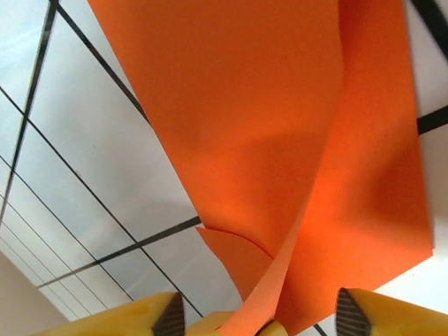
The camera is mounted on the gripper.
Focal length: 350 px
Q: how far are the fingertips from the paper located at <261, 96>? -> approx. 58 millimeters
